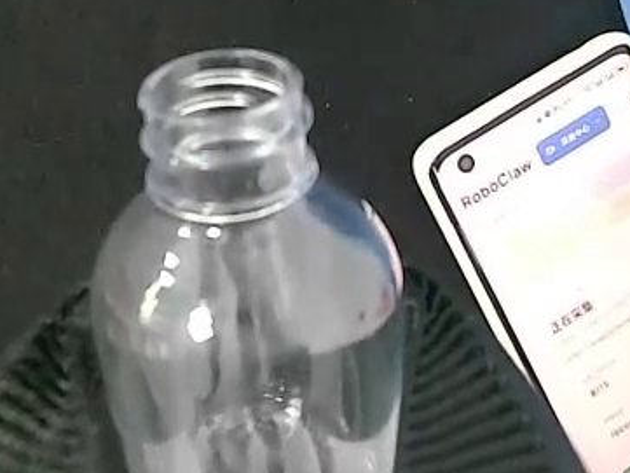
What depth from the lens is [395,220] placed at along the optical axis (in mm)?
228

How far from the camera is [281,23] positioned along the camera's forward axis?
21.2 cm

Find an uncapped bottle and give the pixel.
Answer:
(227, 140)

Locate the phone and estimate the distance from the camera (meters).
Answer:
[611, 315], 0.242 meters

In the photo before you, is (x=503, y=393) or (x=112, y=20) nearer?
(x=503, y=393)

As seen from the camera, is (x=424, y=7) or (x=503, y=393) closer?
(x=503, y=393)

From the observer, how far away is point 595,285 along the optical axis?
240 mm

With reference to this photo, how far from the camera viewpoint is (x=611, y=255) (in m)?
0.240

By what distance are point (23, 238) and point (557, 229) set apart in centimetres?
15.0

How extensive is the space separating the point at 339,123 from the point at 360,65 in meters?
0.017

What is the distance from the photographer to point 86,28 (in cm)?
20.0

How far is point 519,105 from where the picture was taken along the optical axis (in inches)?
8.96

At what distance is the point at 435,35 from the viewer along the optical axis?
0.732ft

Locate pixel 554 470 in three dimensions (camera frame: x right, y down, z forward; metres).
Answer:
(0.027, 0.026, 0.091)

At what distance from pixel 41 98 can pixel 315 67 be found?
0.073 metres

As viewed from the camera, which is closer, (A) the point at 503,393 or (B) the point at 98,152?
(A) the point at 503,393

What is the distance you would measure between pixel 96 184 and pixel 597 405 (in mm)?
161

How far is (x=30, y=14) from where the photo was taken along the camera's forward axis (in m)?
0.196

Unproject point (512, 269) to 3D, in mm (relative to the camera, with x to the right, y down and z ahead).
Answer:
(57, 10, 233)
